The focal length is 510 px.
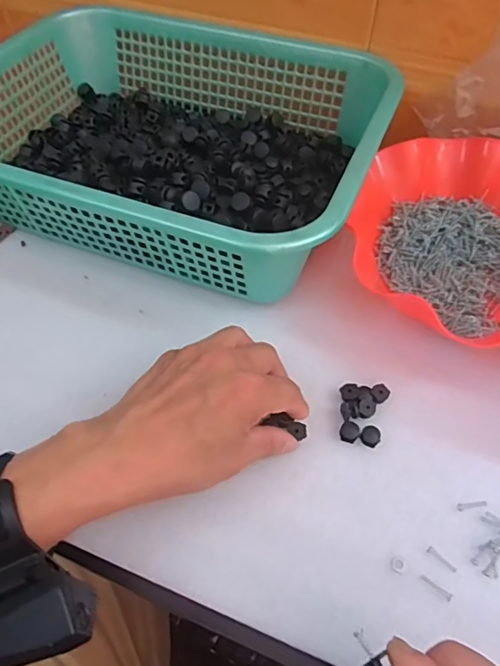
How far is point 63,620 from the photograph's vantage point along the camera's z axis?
23.6 centimetres

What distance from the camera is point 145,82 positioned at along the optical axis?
0.596 meters

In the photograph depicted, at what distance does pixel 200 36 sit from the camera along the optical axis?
543 mm

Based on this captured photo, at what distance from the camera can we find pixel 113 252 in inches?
17.42

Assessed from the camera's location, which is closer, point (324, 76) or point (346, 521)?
point (346, 521)

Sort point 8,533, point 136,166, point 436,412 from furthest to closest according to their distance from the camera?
point 136,166
point 436,412
point 8,533

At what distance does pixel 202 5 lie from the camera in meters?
0.529

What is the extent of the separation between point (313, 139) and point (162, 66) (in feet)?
0.655

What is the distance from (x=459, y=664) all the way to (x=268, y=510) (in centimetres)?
14.2

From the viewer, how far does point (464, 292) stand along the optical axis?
1.408 ft

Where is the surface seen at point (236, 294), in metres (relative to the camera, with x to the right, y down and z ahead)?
(-0.011, -0.031, 0.419)

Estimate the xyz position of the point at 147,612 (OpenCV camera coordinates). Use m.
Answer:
(-0.094, 0.256, 0.466)

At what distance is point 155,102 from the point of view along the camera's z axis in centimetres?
58.9

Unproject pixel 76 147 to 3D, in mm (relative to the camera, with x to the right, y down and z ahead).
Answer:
(-167, -179, 491)

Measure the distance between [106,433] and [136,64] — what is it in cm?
48.5

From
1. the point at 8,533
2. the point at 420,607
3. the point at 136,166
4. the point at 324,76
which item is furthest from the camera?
the point at 324,76

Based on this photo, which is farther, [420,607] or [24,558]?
[420,607]

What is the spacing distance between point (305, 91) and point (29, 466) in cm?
45.2

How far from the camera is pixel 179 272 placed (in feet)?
1.388

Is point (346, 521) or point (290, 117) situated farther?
point (290, 117)

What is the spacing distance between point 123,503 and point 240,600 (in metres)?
0.099

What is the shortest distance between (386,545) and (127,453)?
0.174 m

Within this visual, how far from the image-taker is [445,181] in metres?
0.474
